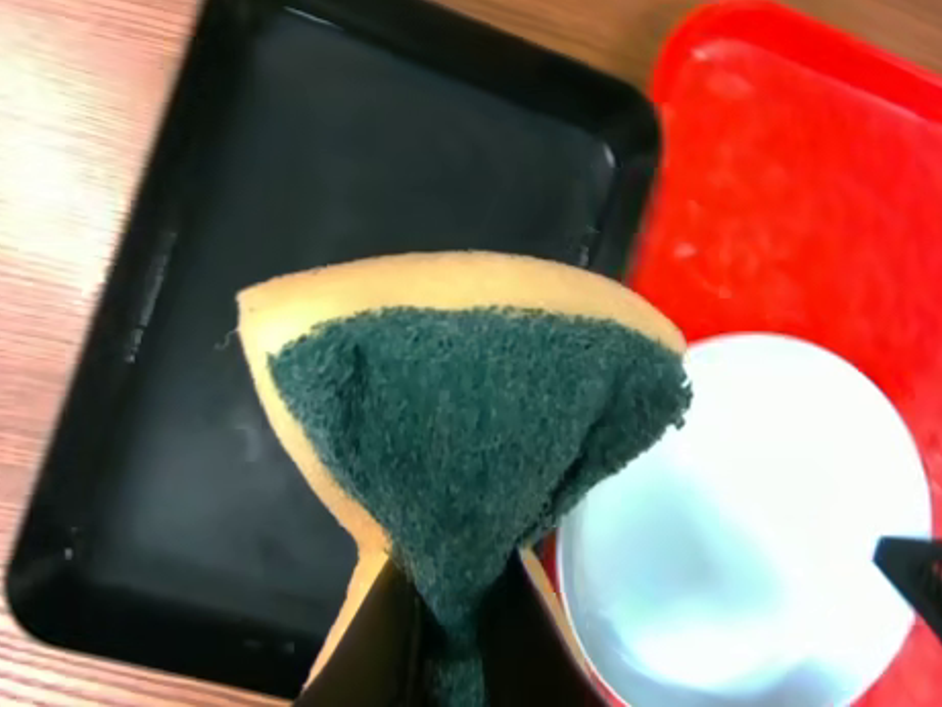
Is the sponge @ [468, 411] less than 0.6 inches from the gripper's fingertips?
nope
